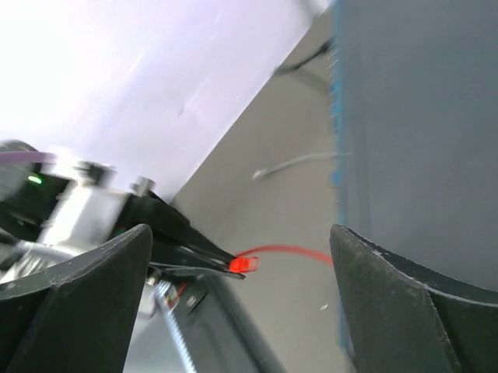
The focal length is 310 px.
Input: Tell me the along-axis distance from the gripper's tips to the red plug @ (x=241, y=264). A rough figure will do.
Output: Around 5 cm to go.
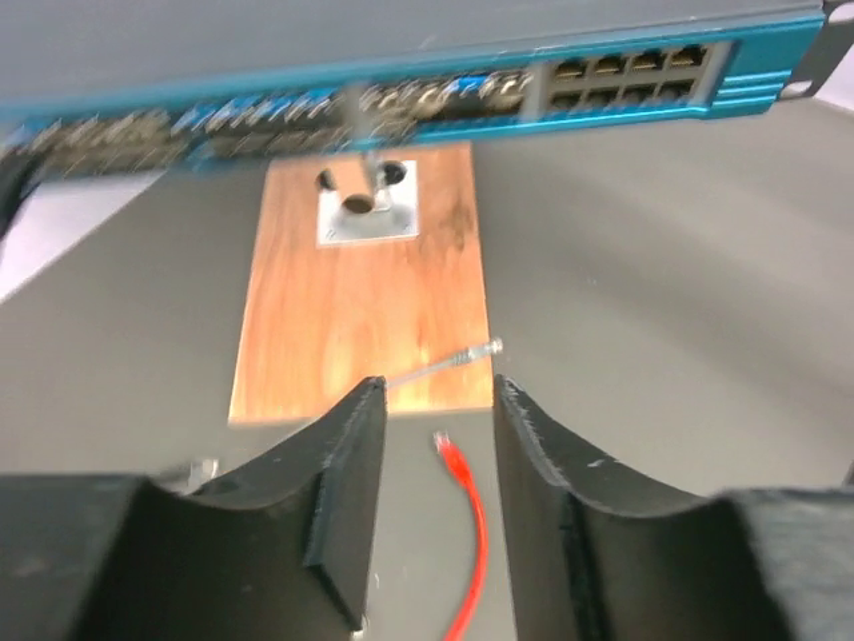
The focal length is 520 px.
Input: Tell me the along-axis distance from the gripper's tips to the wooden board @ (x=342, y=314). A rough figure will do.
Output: Around 23 cm to go.
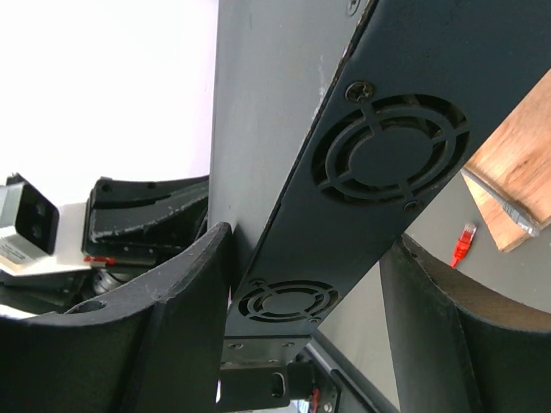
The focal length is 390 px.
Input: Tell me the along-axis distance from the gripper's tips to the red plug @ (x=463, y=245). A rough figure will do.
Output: Around 14 cm to go.
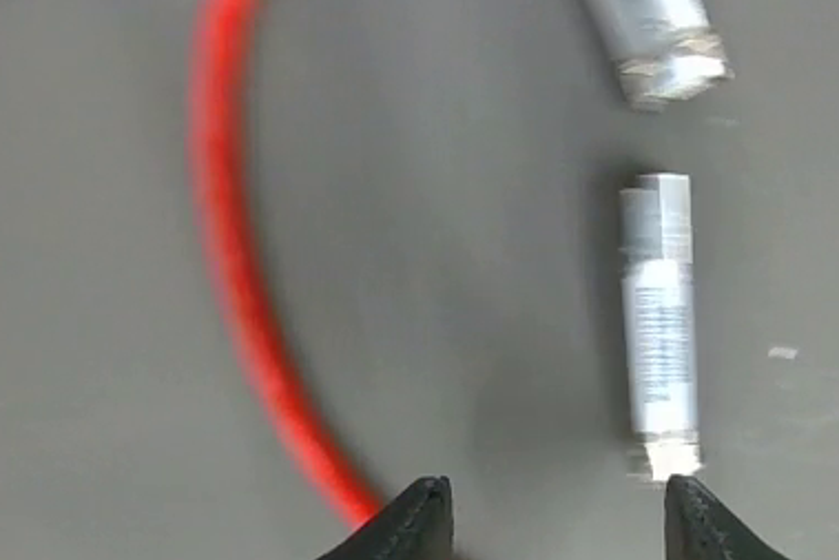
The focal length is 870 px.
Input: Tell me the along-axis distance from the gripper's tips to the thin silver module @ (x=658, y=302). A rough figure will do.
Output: Around 3 cm to go.
